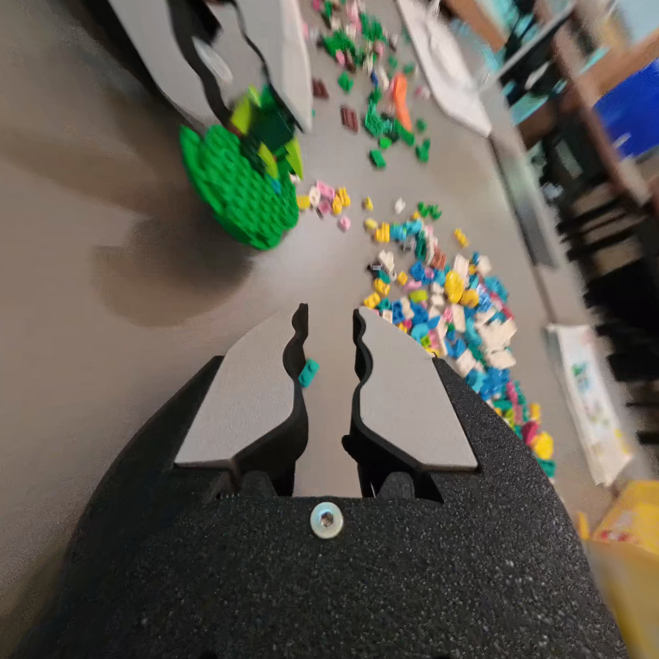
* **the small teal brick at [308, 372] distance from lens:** 162 millimeters
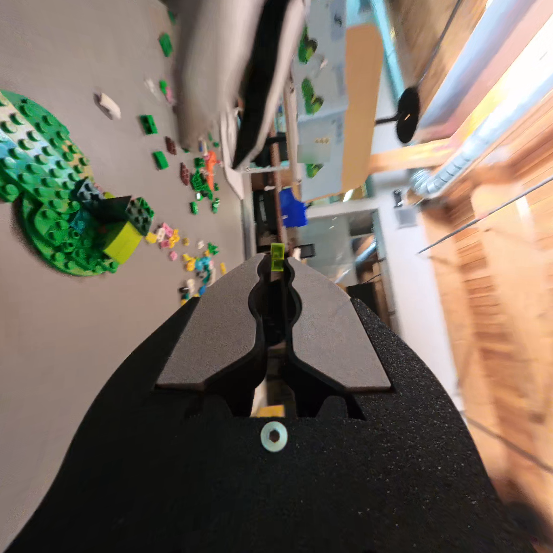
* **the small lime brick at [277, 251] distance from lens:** 140 millimeters
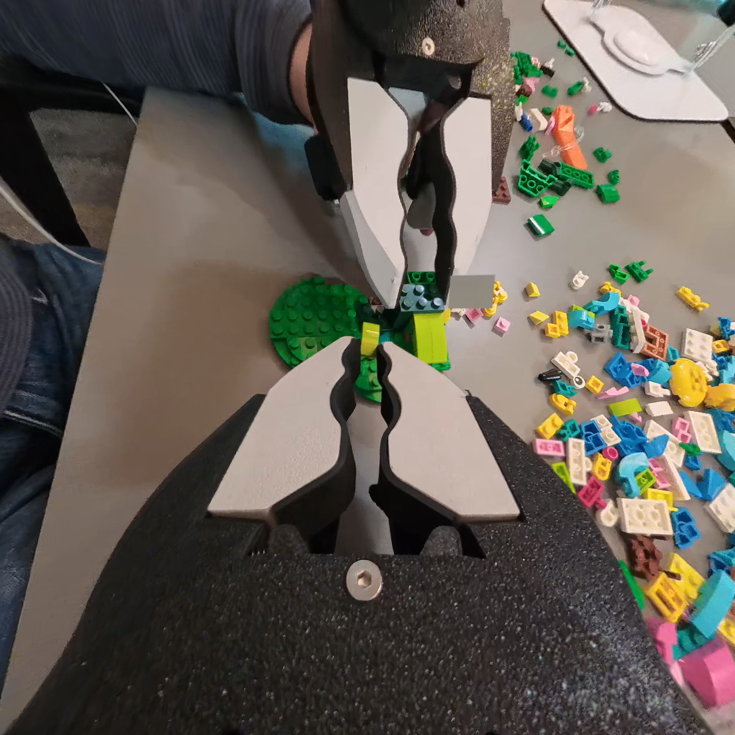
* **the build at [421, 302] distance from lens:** 156 millimeters
